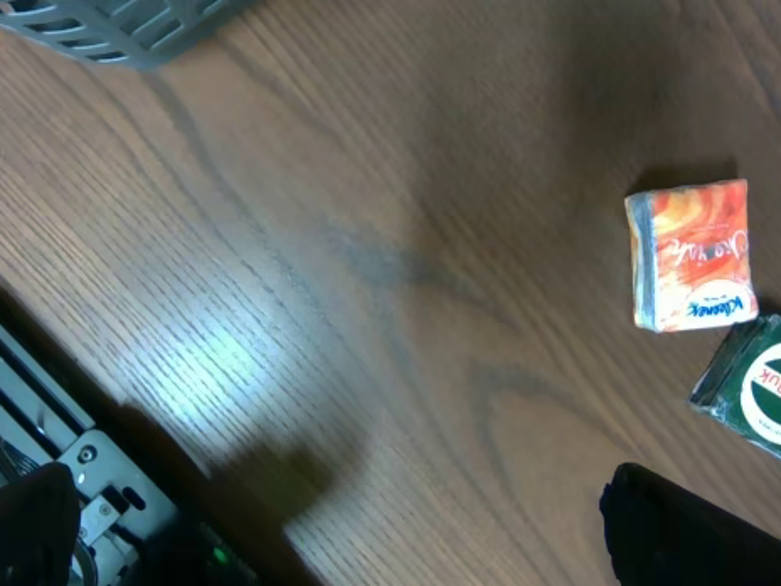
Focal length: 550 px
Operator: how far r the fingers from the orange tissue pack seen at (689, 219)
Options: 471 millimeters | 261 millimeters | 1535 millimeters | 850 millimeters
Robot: 261 millimeters
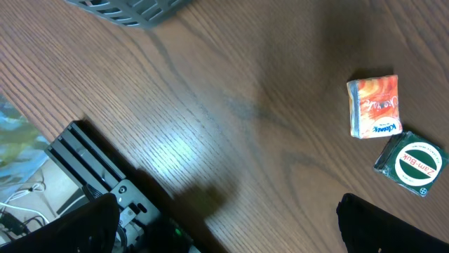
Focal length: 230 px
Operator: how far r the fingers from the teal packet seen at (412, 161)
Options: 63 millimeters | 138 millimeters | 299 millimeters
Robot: 299 millimeters
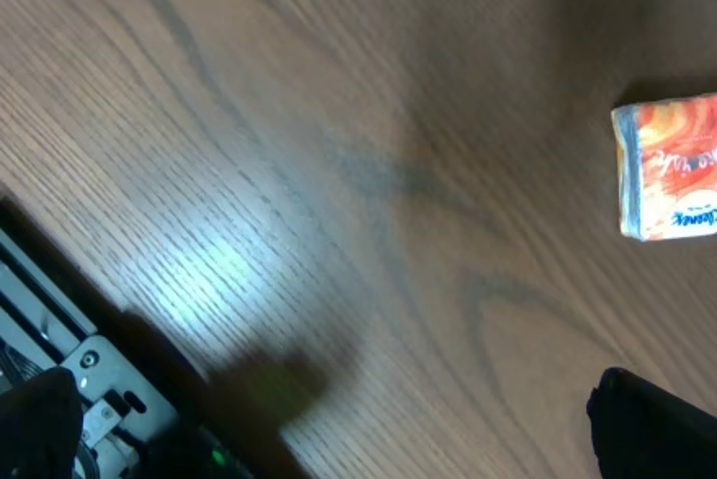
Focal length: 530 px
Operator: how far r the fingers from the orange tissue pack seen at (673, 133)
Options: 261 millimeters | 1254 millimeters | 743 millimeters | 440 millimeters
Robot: 261 millimeters
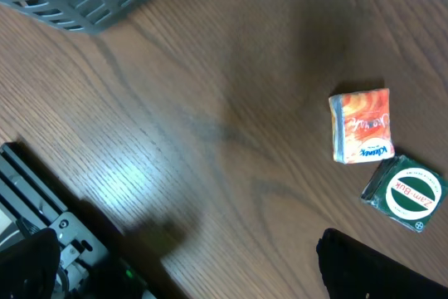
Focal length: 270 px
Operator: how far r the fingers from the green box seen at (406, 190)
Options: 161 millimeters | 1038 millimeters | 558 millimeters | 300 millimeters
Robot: 300 millimeters
